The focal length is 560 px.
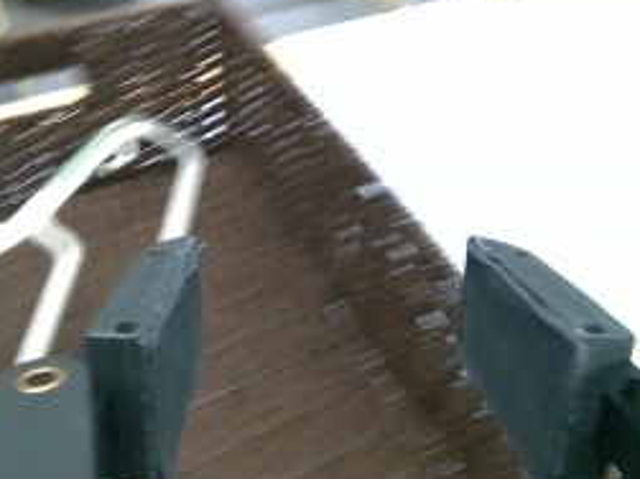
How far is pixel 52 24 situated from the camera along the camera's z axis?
0.969ft

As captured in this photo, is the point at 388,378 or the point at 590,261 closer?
the point at 388,378

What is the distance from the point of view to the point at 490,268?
0.09 m

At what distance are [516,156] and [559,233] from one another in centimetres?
7.9

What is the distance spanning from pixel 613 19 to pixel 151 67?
50.0cm

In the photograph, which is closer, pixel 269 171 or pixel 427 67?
pixel 269 171

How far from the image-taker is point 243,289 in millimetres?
328

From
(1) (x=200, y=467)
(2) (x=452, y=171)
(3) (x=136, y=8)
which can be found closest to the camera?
(1) (x=200, y=467)

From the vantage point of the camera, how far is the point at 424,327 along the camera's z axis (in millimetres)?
242

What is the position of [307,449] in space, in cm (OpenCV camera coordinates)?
(-0.7, 10.3, 27.0)

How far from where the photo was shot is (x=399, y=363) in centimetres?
27.9

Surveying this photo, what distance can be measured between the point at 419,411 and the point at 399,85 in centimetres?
30.8

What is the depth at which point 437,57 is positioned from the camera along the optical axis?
52.8cm

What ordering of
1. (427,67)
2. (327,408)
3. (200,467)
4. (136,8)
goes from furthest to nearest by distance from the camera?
(427,67), (136,8), (327,408), (200,467)

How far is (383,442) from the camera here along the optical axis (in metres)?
0.28

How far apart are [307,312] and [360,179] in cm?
10.5

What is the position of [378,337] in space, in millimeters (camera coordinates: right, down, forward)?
(30, 51, 289)

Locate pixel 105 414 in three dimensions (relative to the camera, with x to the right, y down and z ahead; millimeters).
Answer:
(-28, 23, 70)

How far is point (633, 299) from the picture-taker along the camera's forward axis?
14.11 inches

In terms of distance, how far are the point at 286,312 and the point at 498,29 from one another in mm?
408

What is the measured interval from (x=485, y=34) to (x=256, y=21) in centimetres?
132.9

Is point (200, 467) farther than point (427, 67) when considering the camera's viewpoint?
No

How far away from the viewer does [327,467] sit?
26.6cm
